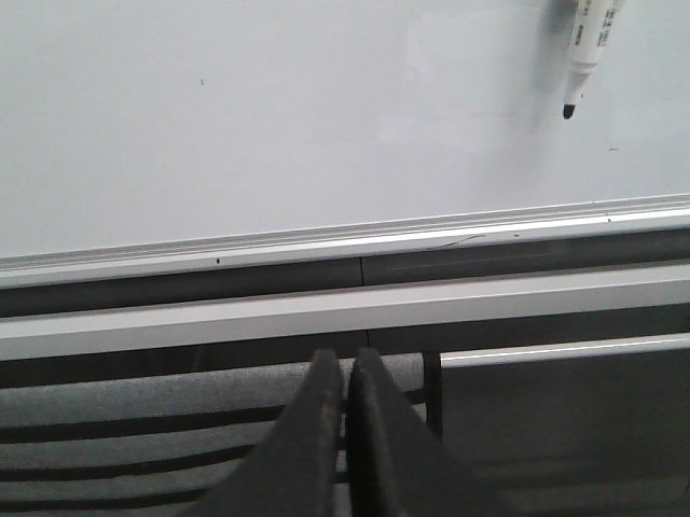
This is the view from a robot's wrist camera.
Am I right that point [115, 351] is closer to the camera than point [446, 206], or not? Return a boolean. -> False
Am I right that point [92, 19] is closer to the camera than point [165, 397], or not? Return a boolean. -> True
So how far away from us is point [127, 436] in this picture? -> 15.2 in.
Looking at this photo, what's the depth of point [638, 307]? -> 13.4 in.
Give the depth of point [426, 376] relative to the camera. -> 14.6 in.
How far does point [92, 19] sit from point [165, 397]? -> 9.7 in.
